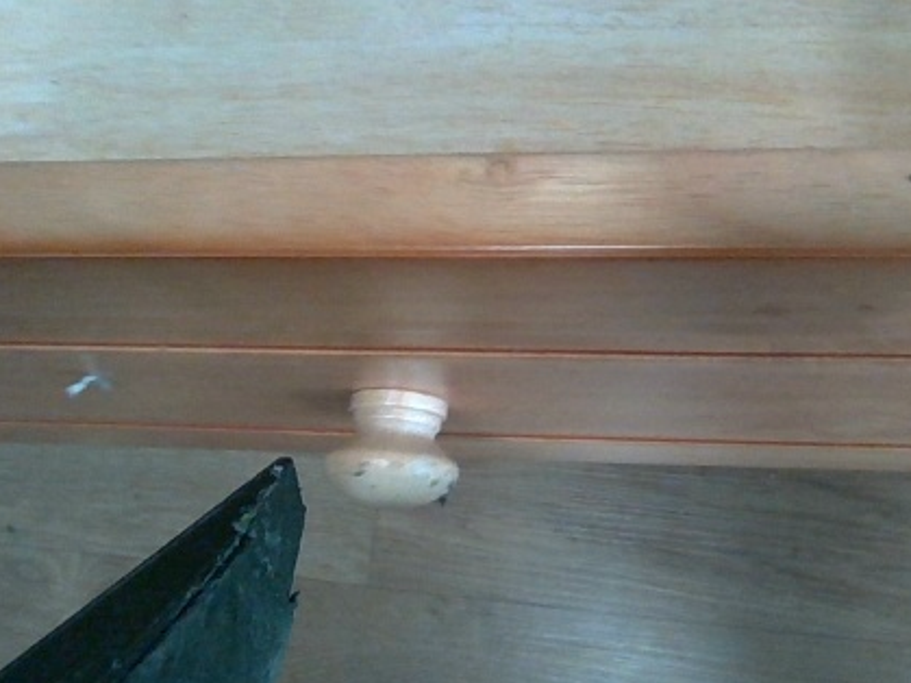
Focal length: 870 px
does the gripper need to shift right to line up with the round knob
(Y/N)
N

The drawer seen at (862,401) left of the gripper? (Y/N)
N

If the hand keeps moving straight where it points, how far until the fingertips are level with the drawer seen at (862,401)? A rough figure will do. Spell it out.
Five centimetres

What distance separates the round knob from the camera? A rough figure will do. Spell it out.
Sixteen centimetres

